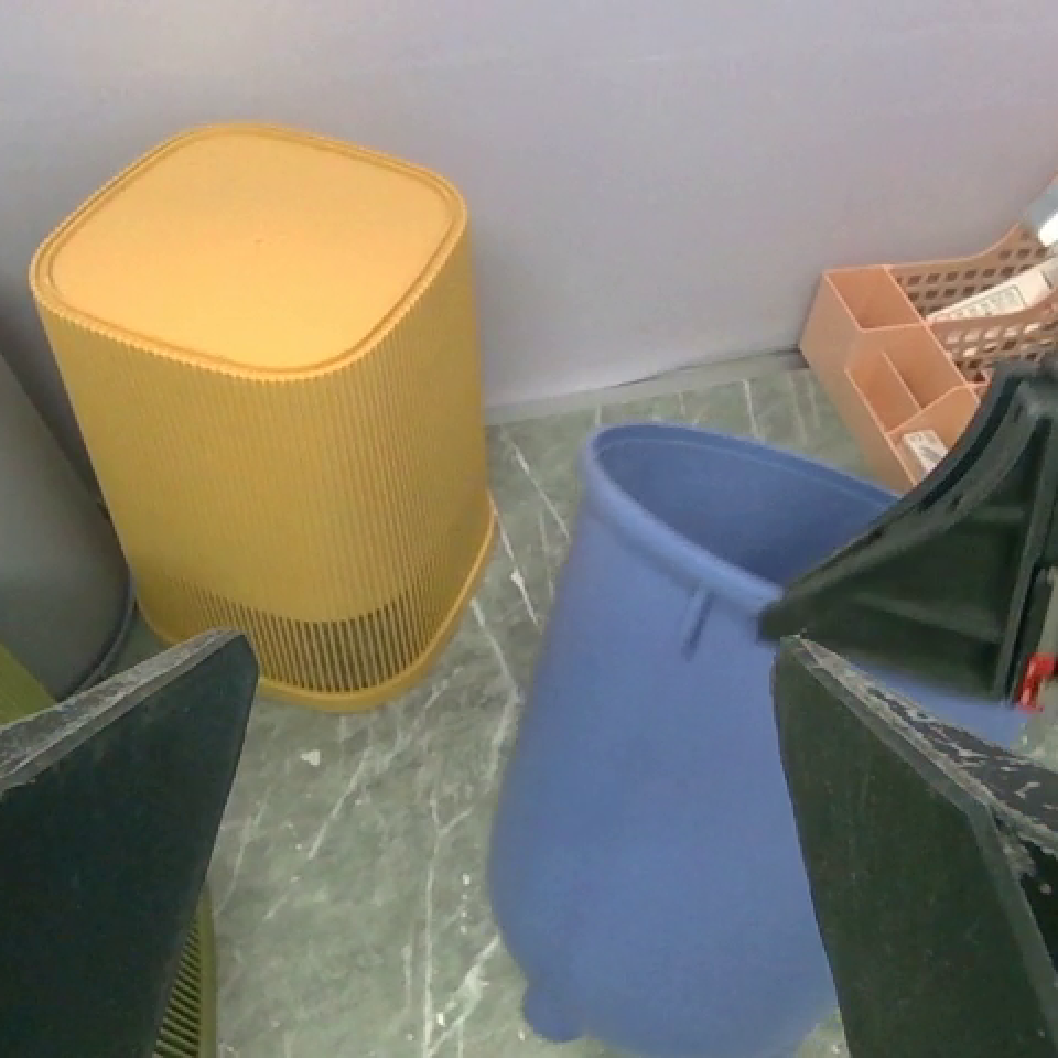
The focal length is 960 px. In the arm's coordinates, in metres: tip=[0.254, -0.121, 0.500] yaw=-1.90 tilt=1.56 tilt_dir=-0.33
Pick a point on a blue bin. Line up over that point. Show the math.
Blue bin: pixel (644, 871)
Where the gripper would land: (489, 971)
Gap right in the image ≈ 0.061 m
Gap up in the image ≈ 0.054 m
Image right, in the arm's axes = (cos(yaw), sin(yaw)) = (cos(-1.90), sin(-1.90)) = (-0.323, -0.946)
Image up, in the arm's axes = (-sin(yaw), cos(yaw)) = (0.946, -0.323)
Move = gap right * image right + gap up * image up = 0.061 * (-0.323, -0.946) + 0.054 * (0.946, -0.323) = (0.031, -0.075) m
Target = tip + move = (0.254, -0.121) + (0.031, -0.075) = (0.285, -0.196) m
Length of the move = sqrt(0.031^2 + (-0.075)^2) = 0.081 m
Already lined up (within 0.02 m)? 0.081 >= 0.02, so no
